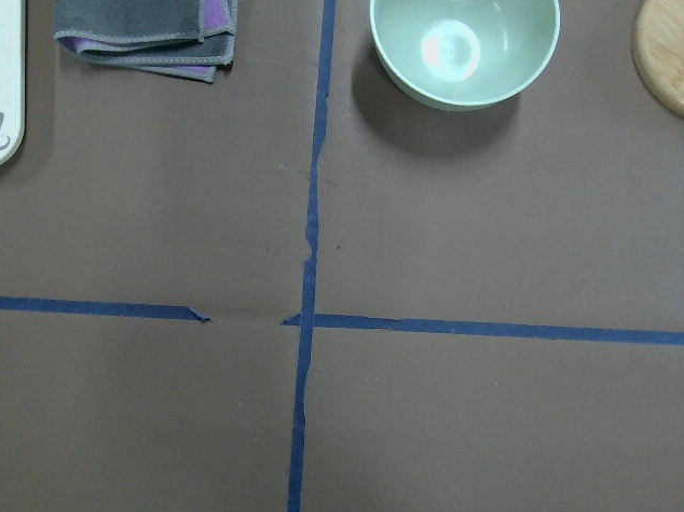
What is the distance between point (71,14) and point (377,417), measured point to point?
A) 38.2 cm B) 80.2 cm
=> A
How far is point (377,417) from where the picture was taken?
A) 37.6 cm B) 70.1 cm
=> A
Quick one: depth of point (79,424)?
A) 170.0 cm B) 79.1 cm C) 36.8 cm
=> C
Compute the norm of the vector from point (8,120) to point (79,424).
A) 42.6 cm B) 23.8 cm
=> B
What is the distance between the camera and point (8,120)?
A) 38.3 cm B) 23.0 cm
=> A
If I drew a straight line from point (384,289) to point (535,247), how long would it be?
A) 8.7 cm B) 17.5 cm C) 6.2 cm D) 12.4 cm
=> D
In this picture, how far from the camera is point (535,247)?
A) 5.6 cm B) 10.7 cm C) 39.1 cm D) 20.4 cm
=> C
